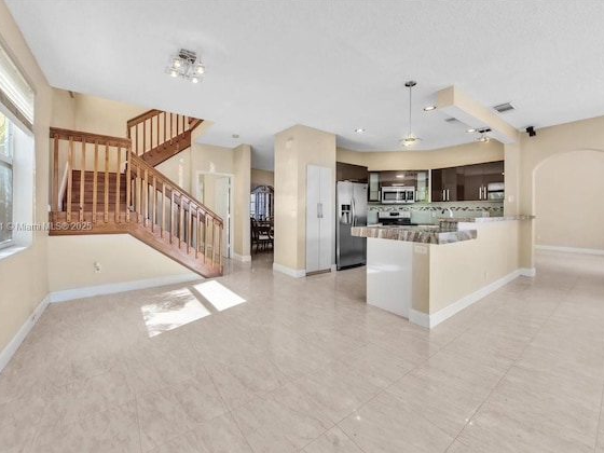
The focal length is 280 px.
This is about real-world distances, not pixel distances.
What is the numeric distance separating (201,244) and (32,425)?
4533mm

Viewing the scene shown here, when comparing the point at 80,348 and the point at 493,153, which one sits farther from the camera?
the point at 493,153

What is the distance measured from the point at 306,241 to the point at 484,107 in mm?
3375

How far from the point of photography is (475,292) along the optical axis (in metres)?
3.60

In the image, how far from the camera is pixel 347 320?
9.73 feet

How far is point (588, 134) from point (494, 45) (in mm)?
3393

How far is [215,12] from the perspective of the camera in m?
2.14

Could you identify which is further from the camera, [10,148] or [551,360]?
[10,148]

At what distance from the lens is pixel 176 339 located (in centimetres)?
252

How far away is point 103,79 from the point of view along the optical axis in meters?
3.15

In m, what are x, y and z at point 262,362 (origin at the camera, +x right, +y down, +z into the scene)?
(-0.30, 1.05, 2.13)

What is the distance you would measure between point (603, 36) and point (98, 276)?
6080 millimetres

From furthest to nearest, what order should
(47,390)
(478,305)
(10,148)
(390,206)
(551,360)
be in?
(390,206) → (478,305) → (10,148) → (551,360) → (47,390)

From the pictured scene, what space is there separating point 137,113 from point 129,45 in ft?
13.9

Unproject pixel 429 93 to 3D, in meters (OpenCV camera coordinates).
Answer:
(1.61, -1.68, 3.53)

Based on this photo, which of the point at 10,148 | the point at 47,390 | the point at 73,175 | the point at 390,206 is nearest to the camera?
the point at 47,390

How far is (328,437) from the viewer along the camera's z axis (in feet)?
4.67

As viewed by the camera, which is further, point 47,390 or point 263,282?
point 263,282

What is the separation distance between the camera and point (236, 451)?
1.33 metres

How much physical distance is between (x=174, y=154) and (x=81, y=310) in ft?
11.9

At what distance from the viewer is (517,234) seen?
5.11 metres

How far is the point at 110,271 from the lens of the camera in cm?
394

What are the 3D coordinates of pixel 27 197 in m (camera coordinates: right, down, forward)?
(-2.70, -0.28, 2.72)
